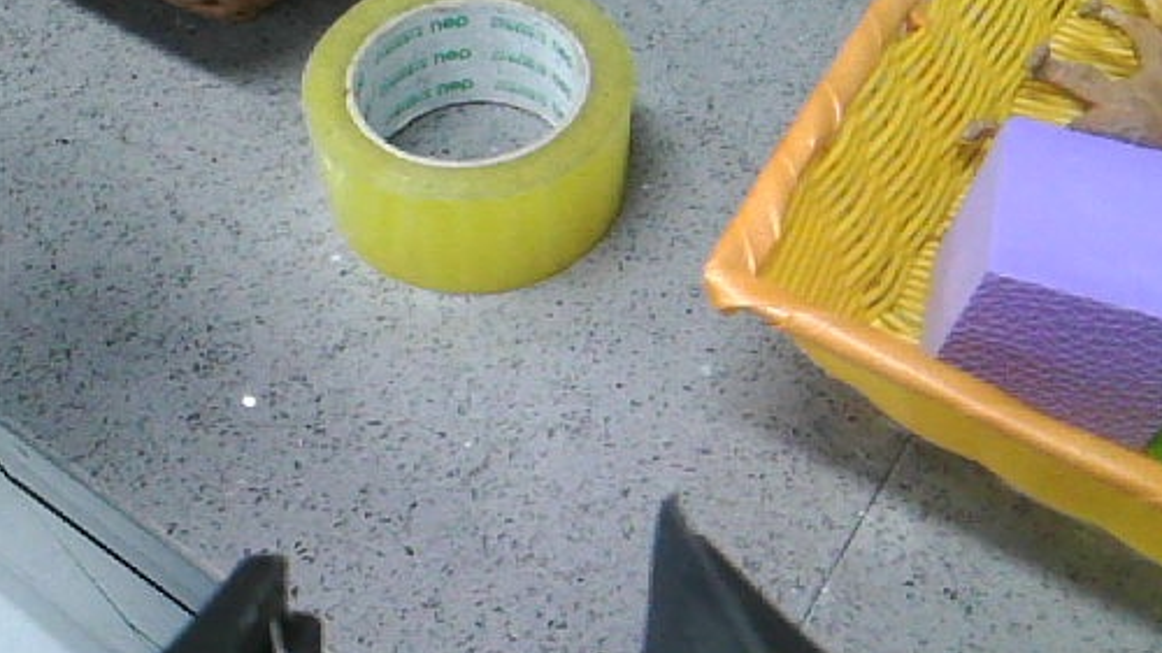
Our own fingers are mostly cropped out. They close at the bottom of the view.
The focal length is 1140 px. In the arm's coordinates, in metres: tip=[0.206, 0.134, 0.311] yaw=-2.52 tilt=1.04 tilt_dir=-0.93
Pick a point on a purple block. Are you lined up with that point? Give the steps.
Purple block: pixel (1067, 291)
Going straight down, the gripper lands: below the image
Error right in the image: about 0.140 m
Error up in the image: about 0.131 m
Image right, in the arm's axes = (cos(yaw), sin(yaw)) = (cos(-2.52), sin(-2.52)) = (-0.813, -0.582)
Image up, in the arm's axes = (-sin(yaw), cos(yaw)) = (0.582, -0.813)
Move = error right * image right + error up * image up = 0.140 * (-0.813, -0.582) + 0.131 * (0.582, -0.813) = (-0.038, -0.188) m
New position = tip + move = (0.206, 0.134) + (-0.038, -0.188) = (0.168, -0.054) m
Distance to move = sqrt((-0.038)^2 + (-0.188)^2) = 0.192 m
Lined up (within 0.02 m)? 0.192 >= 0.02, so no
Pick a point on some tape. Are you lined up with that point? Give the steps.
Tape: pixel (456, 226)
Going straight down, the gripper lands: below the image
Error right in the image: about -0.011 m
Error up in the image: about 0.201 m
Image right, in the arm's axes = (cos(yaw), sin(yaw)) = (cos(-2.52), sin(-2.52)) = (-0.813, -0.582)
Image up, in the arm's axes = (-sin(yaw), cos(yaw)) = (0.582, -0.813)
Move = error right * image right + error up * image up = -0.011 * (-0.813, -0.582) + 0.201 * (0.582, -0.813) = (0.126, -0.157) m
New position = tip + move = (0.206, 0.134) + (0.126, -0.157) = (0.332, -0.023) m
Distance to move = sqrt(0.126^2 + (-0.157)^2) = 0.201 m
Lined up (within 0.02 m)? 0.201 >= 0.02, so no
